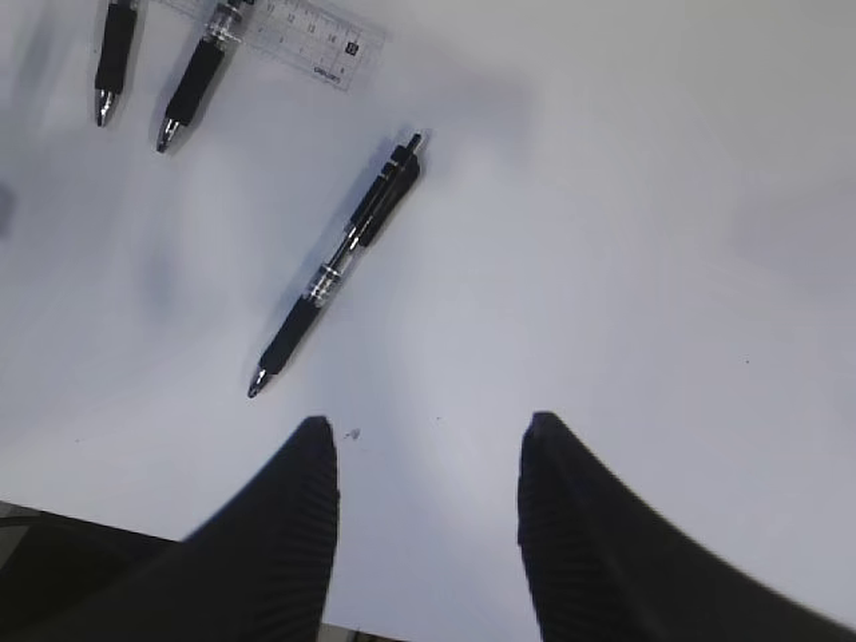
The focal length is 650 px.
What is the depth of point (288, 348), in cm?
31.0
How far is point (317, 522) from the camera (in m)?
0.099
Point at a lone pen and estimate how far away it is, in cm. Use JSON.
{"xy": [339, 264], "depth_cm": 30.8}
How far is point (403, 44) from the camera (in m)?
0.307
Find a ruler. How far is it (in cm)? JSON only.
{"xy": [289, 26], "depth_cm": 30.0}
